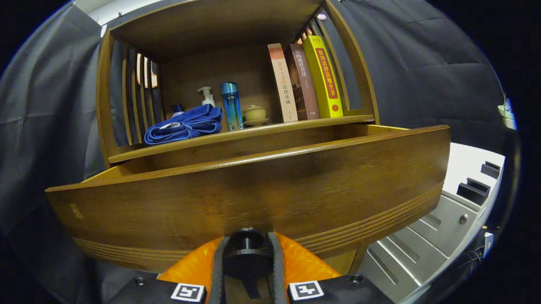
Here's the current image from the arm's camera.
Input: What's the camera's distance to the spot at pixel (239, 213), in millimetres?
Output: The spot at pixel (239, 213) sits about 149 mm away.
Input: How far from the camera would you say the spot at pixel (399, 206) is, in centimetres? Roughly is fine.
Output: About 17 cm from the camera.
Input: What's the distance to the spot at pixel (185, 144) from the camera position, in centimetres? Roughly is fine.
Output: Around 30 cm.
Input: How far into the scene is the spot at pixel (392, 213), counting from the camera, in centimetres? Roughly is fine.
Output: I'd say 17 cm.
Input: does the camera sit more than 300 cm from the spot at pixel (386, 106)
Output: no
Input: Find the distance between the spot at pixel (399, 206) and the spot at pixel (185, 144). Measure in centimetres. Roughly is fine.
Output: 35 cm or so.
